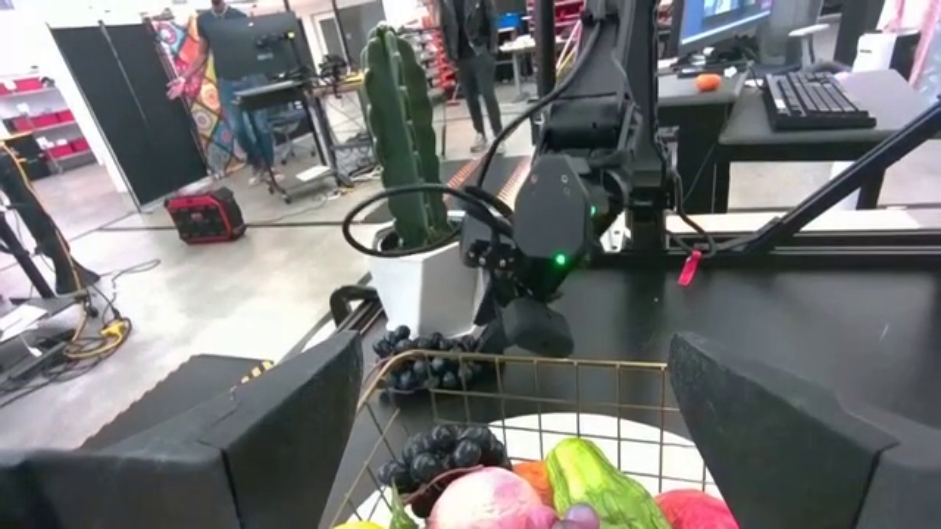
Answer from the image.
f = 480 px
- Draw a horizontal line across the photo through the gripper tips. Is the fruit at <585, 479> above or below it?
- below
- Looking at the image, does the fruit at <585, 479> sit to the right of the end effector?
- yep
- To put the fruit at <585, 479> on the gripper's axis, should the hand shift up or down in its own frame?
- down
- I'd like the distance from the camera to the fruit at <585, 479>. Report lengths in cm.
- about 28.8 cm
